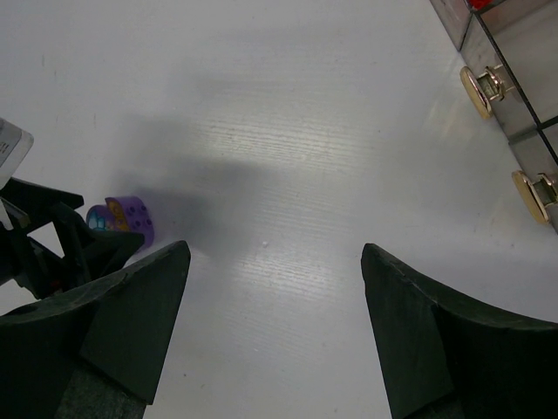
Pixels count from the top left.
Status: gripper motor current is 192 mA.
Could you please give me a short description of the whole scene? A mostly bare, pale surface is seen from above, with two dark gripper fingers reaching in from the bottom. At the left, a small purple item sits next to a black mechanical part. At the upper right there is a structure with dark edges and round, tan-rimmed metal fittings.
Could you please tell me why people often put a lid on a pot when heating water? A lid keeps heat and steam in, so the water boils sooner.
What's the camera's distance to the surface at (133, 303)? 98 millimeters
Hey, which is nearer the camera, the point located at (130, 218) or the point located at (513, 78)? The point located at (513, 78)
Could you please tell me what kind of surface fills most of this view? A plain, pale grey-white surface.
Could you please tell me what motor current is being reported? The reported gripper motor current is 192 mA.
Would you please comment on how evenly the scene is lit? The lighting is uneven, with a soft glare near the middle and a darker shadow to its left.
